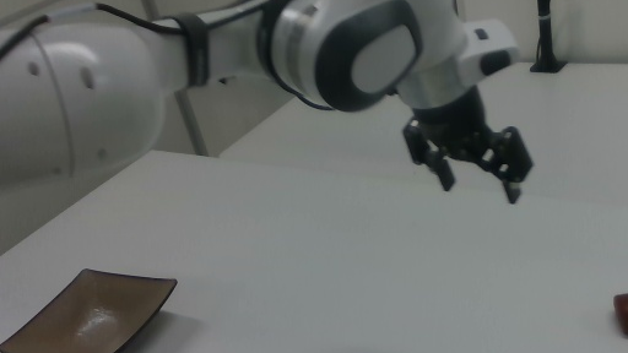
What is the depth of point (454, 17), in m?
0.71
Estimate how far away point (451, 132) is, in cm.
78.1
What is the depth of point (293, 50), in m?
0.66
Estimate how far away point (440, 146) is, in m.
0.83
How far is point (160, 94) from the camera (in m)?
0.55
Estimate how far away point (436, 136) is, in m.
0.79
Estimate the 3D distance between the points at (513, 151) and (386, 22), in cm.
22.3
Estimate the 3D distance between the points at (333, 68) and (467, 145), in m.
0.23
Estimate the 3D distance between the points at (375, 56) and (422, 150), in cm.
26.2
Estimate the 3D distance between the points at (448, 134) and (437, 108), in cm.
3.2
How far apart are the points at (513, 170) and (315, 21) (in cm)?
28.2
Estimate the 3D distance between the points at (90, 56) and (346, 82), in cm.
21.5
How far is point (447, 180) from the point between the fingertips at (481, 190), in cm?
4.5
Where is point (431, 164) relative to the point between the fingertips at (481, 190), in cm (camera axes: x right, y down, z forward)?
-6.1, -3.0, -1.0
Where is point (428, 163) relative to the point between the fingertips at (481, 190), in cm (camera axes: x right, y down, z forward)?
-6.4, -3.2, -0.9
